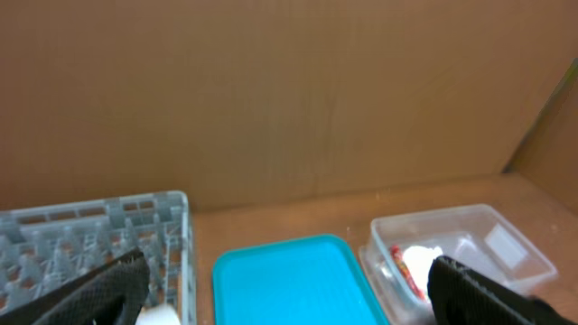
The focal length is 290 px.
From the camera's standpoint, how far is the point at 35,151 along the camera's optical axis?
0.542 metres

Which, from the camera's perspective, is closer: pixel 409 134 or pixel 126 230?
pixel 126 230

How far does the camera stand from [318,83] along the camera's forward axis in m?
0.603

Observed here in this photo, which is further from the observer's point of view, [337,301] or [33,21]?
[337,301]

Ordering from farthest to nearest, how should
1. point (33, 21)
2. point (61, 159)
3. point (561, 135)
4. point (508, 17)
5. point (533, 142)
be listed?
point (533, 142)
point (561, 135)
point (508, 17)
point (61, 159)
point (33, 21)

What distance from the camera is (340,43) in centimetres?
56.4

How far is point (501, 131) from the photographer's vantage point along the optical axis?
84.5 cm

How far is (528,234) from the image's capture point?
2.525ft

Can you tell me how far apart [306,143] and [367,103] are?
0.165 m

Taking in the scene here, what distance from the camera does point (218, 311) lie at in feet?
1.755

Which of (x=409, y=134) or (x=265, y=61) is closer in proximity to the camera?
(x=265, y=61)

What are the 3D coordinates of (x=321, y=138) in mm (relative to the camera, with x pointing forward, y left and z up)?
(692, -73, 58)

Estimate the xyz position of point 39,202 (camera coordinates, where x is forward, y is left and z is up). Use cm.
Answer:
(60.8, 52.5, -8.3)

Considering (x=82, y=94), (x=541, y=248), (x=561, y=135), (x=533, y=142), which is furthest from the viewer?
(x=533, y=142)

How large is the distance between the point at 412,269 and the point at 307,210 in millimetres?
282

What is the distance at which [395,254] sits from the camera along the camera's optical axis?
0.619 metres

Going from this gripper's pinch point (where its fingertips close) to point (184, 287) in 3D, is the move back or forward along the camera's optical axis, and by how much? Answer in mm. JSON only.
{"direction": "forward", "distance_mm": 375}

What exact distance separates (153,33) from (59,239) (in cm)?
46.0

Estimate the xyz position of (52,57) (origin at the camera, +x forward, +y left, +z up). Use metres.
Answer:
(0.459, 0.375, 0.167)

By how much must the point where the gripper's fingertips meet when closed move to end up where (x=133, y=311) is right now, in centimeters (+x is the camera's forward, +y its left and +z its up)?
(-0.8, 4.6, -1.1)

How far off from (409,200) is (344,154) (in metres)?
0.259

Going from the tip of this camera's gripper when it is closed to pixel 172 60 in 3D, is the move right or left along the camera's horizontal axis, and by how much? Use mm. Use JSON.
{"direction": "left", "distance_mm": 203}

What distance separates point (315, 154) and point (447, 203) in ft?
1.424

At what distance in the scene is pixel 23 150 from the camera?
0.535 meters

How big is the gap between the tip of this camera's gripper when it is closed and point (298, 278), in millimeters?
553

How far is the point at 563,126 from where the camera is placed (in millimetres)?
843

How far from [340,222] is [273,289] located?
253 mm
